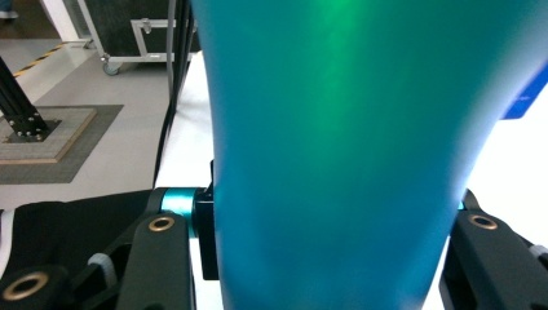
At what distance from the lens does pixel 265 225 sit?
2.40 inches

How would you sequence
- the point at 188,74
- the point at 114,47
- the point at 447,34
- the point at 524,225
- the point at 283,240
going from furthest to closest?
the point at 114,47 → the point at 188,74 → the point at 524,225 → the point at 283,240 → the point at 447,34

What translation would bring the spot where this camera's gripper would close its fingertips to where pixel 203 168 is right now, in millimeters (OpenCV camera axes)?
(-71, 6, 137)

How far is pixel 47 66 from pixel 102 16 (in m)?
0.750

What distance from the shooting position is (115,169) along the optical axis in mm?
1217

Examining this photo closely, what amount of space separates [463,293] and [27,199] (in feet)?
4.708

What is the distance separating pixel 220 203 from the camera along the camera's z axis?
70mm

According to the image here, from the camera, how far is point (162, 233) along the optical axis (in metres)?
0.070

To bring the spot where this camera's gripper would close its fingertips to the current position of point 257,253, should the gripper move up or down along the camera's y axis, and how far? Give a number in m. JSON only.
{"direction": "down", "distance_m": 0.017}

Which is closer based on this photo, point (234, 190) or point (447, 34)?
point (447, 34)

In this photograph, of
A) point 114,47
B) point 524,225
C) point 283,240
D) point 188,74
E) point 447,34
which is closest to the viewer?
point 447,34

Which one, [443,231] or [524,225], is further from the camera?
[524,225]

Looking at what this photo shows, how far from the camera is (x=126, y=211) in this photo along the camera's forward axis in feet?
1.100

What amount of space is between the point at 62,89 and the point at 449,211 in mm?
2227

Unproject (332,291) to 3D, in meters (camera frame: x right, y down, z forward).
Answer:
(0.014, 0.032, 0.065)

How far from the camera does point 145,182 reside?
1.160 metres

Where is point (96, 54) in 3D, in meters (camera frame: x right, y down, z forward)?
(-1.397, -0.784, 2.194)

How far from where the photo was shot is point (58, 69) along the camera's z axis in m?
1.968

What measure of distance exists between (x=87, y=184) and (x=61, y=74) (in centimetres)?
122.3

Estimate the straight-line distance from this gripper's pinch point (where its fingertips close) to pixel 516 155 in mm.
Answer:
268

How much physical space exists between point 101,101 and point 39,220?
62.95 inches

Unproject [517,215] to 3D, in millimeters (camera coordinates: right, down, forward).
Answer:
(185, 46, 211)

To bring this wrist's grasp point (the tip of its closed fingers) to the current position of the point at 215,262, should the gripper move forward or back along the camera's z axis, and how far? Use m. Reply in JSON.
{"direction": "back", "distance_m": 0.019}

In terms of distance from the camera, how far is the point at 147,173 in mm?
1199

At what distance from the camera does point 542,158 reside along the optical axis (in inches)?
10.33

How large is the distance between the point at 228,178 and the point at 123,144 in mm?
1474

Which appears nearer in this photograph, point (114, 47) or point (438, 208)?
point (438, 208)
